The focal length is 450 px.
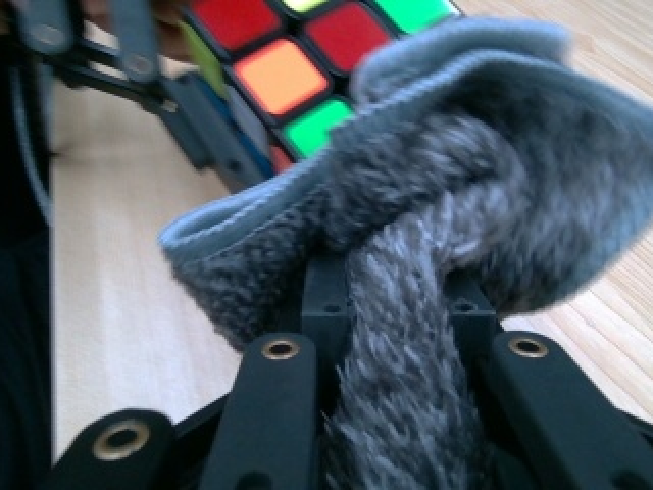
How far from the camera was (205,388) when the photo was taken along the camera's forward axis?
189mm

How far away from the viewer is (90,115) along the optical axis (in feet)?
1.008

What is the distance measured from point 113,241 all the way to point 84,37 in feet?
0.458

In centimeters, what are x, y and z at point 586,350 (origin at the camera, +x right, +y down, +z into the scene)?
(11.9, 4.8, 19.7)

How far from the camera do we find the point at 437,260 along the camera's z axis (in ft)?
0.262

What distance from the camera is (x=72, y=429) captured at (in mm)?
180

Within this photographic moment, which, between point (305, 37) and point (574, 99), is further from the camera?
point (305, 37)

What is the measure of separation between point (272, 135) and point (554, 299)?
0.269 feet

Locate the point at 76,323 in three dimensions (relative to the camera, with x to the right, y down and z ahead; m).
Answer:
(-0.116, 0.037, 0.209)

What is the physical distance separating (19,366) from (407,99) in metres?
0.278

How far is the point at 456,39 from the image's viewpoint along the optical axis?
81 mm

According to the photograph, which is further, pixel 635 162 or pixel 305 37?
pixel 305 37

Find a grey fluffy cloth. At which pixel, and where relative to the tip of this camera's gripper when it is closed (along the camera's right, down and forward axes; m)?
(482, 194), offset (0.016, -0.016, -0.030)

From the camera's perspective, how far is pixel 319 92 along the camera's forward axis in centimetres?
12.5

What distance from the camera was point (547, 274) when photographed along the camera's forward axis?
0.089 m

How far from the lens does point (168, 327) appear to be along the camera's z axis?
0.208 meters

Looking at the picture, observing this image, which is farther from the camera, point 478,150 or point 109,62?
point 109,62
